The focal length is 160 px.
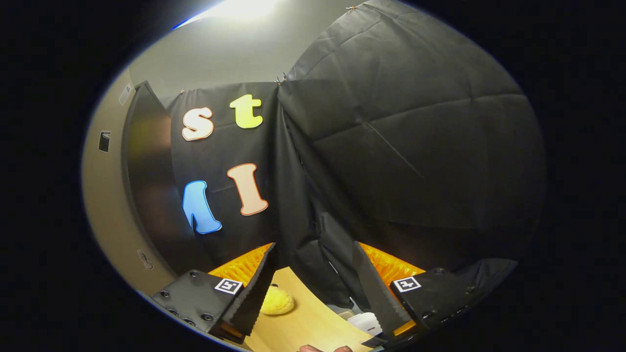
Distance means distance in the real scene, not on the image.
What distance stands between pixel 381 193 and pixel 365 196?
0.265 ft

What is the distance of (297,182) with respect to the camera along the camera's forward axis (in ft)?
2.997

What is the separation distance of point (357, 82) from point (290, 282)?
101.4cm

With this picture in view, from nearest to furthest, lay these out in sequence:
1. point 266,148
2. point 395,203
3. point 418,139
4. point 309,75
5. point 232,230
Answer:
point 418,139
point 395,203
point 309,75
point 232,230
point 266,148

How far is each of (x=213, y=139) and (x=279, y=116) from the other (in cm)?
46.2

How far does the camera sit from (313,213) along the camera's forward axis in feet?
3.089

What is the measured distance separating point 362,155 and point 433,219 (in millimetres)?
325

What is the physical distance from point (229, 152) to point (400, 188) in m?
0.837

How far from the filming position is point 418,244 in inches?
15.68

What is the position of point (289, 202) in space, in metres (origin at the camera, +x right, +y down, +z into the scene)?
(-0.144, 0.152, 0.918)

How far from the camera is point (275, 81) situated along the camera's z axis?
37.58 inches

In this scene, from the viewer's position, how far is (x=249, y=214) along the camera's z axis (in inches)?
31.71

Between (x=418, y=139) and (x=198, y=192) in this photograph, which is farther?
(x=198, y=192)

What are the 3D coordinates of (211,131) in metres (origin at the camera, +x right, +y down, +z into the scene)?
(-0.579, -0.314, 0.710)

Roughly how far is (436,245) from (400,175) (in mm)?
297

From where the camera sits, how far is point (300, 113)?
746 mm

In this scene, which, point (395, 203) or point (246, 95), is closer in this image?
point (395, 203)

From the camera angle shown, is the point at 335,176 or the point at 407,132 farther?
the point at 335,176

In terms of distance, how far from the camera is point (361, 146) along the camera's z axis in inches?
18.99

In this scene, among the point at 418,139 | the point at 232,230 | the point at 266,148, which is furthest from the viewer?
the point at 266,148

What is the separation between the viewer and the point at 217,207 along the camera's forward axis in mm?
704

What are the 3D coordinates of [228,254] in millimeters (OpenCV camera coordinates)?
(-479, 479, 693)

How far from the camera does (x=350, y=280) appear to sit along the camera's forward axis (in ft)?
2.525
